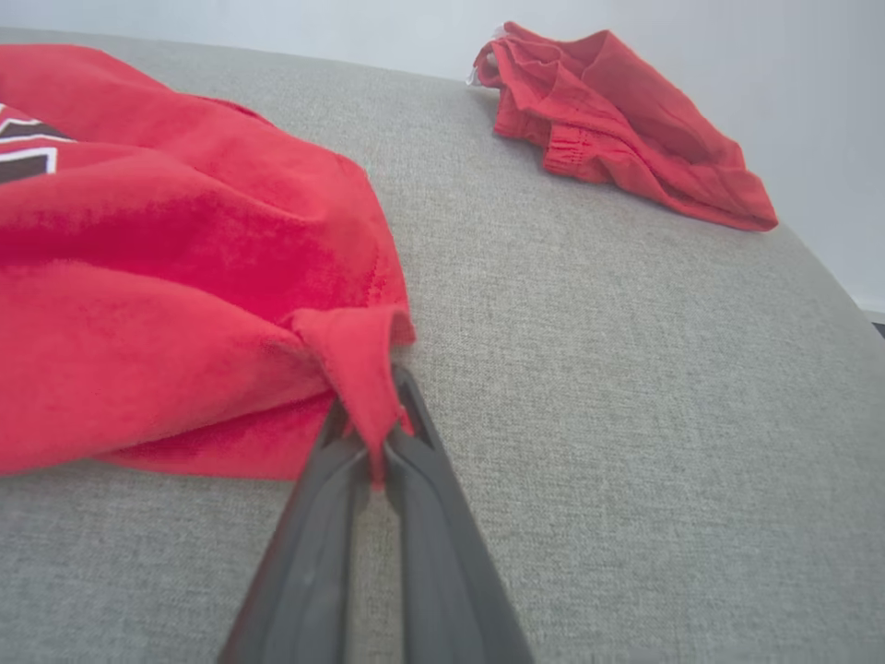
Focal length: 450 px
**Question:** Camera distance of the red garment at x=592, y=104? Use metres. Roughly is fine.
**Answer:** 0.23 metres

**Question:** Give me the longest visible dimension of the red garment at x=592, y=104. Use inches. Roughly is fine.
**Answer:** 8 inches

